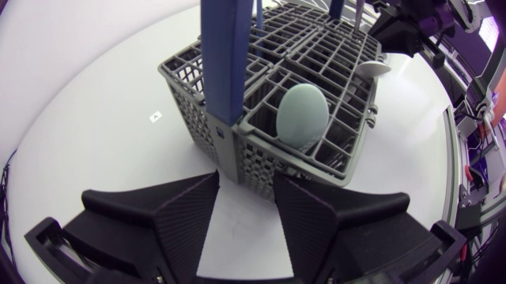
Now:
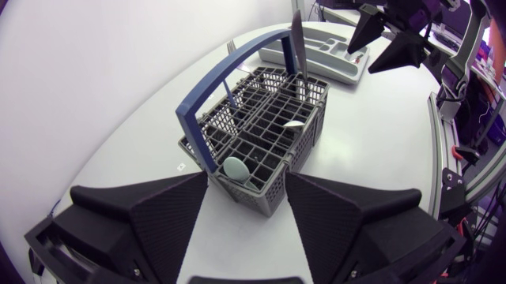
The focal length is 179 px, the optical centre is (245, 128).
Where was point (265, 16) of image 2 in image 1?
out of view
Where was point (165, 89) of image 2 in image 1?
[153, 26]
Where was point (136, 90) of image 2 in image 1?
[118, 23]
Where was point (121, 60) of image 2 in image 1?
out of view
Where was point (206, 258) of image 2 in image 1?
hidden
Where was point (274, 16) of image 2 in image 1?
out of view
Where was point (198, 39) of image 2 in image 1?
out of view
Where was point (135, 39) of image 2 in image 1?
out of view
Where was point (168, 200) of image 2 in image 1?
on the gripper
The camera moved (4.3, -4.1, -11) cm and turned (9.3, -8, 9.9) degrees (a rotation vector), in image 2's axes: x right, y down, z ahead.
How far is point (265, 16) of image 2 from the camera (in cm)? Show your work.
In image 1: out of view, so can't triangulate
Depth ≈ 97.8 cm
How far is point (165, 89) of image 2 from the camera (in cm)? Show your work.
In image 1: (153, 26)
Lens distortion: too large to triangulate
Depth ≈ 61.7 cm
